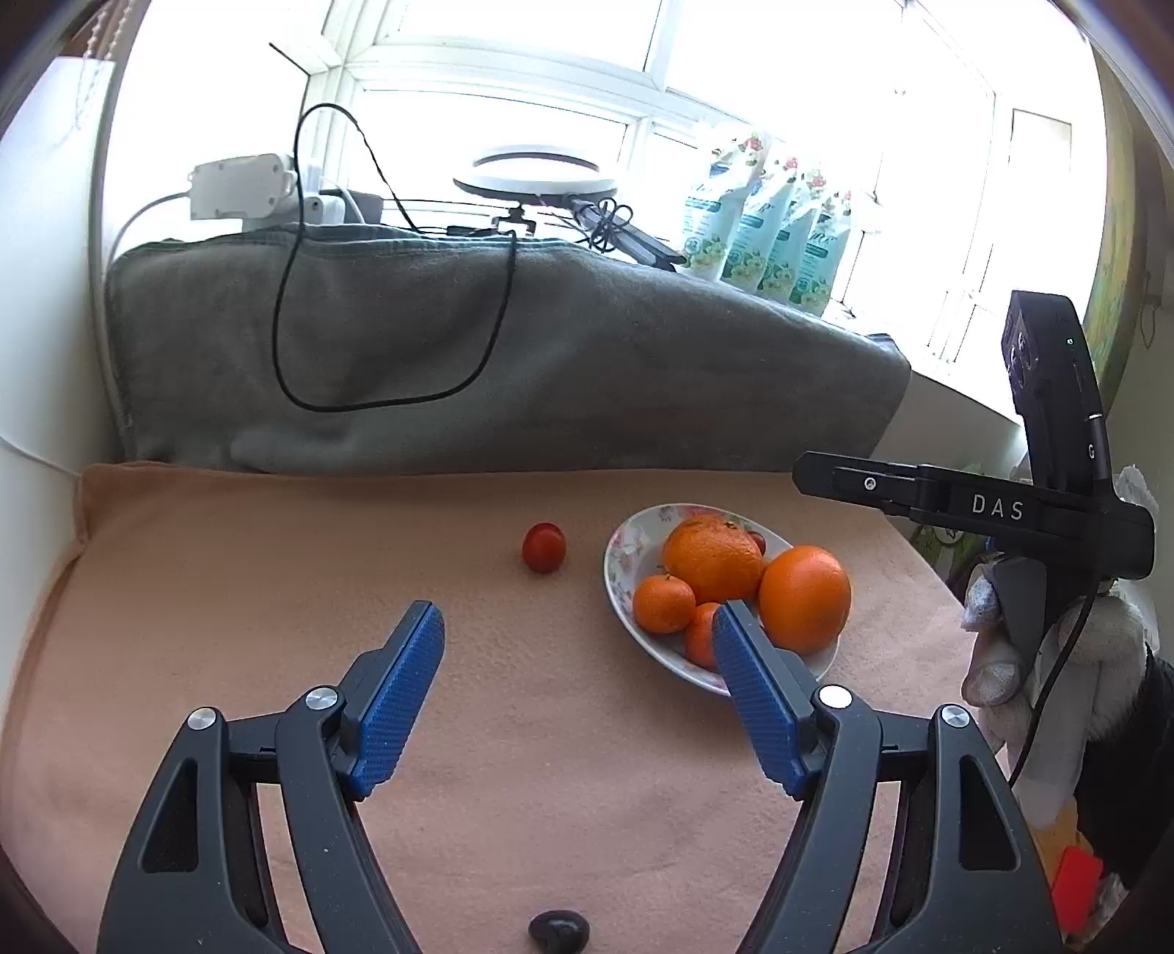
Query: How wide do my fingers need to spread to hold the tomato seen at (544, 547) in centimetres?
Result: 3.0 cm
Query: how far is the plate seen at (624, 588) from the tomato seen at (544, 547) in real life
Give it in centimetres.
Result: 6.0 cm
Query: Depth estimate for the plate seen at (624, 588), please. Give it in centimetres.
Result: 28.1 cm
